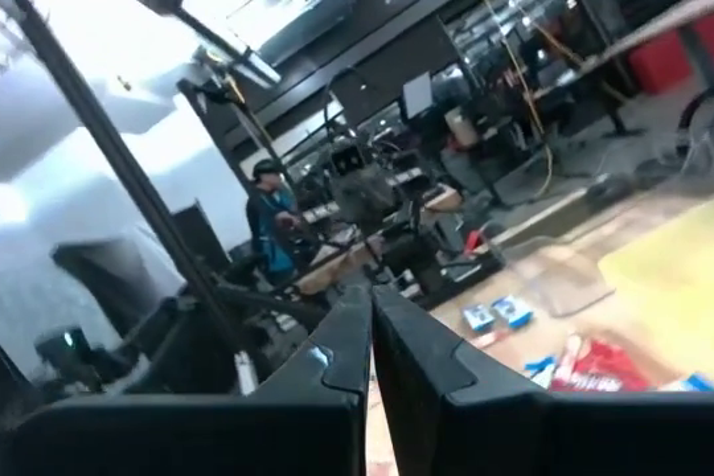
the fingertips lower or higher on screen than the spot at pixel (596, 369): higher
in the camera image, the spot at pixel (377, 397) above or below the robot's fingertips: below
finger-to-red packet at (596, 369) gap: 0.365 metres
